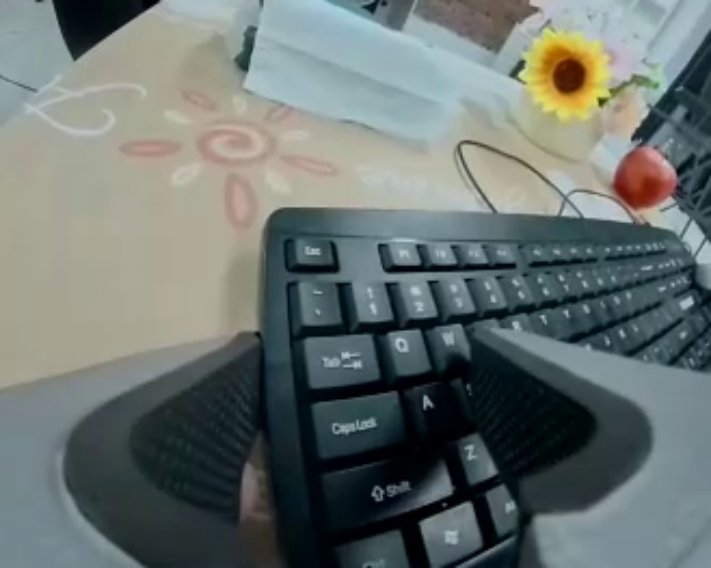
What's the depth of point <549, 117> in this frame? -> Roughly 12.0 in.
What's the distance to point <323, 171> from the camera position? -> Roughly 7.4 in.
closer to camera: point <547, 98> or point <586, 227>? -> Point <586, 227>.
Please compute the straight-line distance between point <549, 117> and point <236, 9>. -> Roughly 15.3 in.
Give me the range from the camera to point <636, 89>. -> Roughly 10.1 in.
